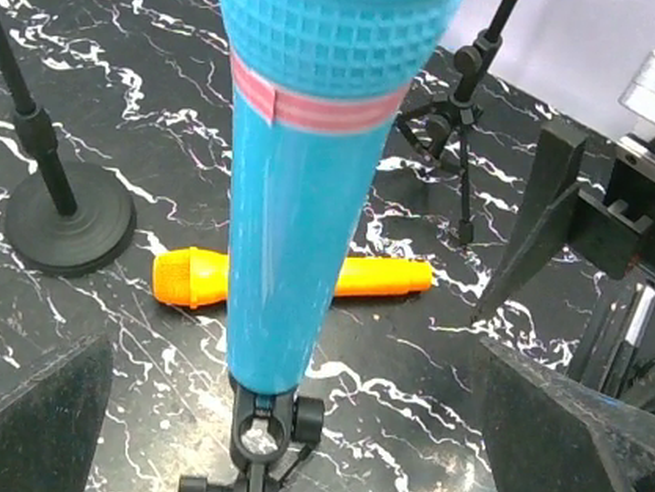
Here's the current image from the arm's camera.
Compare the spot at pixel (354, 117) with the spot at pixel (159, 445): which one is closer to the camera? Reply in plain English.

I'd say the spot at pixel (354, 117).

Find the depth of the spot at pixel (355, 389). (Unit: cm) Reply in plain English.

Close to 50.1 cm.

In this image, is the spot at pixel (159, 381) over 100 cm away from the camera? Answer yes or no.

No

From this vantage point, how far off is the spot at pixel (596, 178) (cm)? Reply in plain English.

65.0 cm.

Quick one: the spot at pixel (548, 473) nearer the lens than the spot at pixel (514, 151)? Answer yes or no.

Yes

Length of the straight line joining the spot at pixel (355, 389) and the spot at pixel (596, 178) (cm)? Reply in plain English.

34.8 cm

